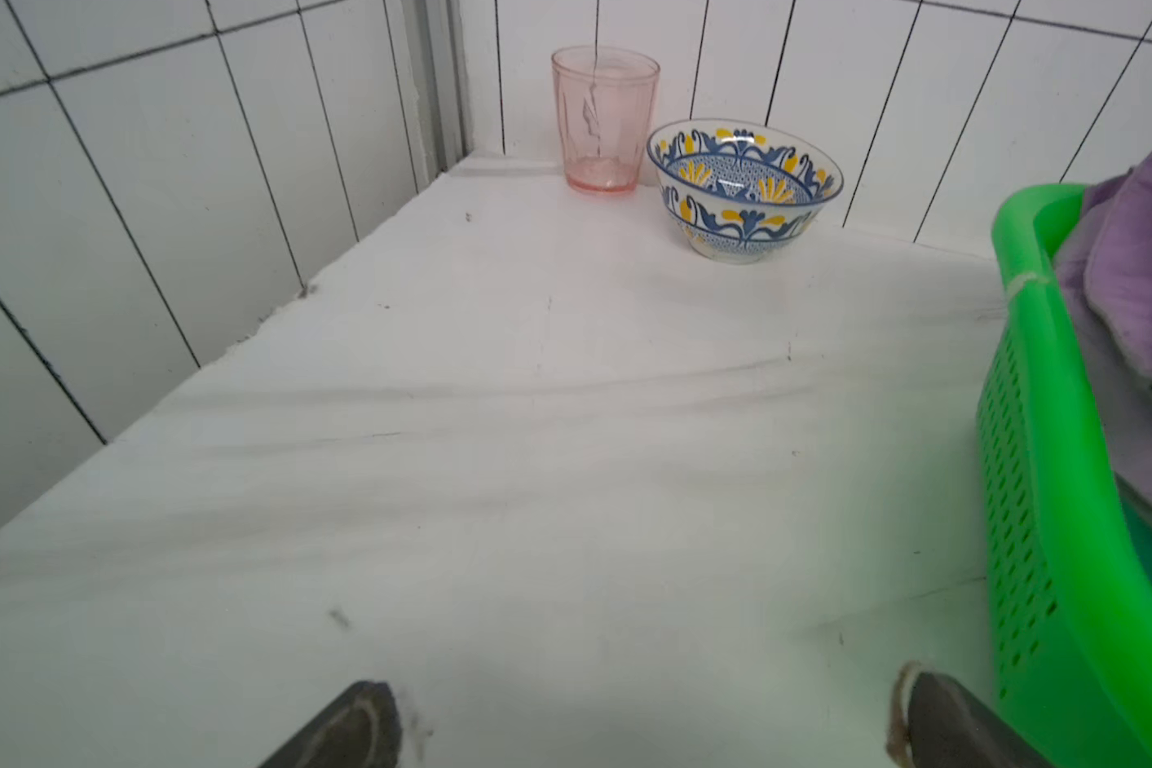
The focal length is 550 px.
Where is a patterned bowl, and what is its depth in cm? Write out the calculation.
Pixel: (748, 163)
Edge pixels: (661, 191), (840, 191)
Apparent span = 840 − 661 = 179 px
True span ≈ 12.5 cm
Depth = focal length × true span / apparent span = 550 × 12.5 / 179 = 38.4 cm
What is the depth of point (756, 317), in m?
0.31
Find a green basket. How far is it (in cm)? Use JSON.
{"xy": [1057, 587], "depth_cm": 10.9}
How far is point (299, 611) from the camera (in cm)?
17.0
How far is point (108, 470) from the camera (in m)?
0.20
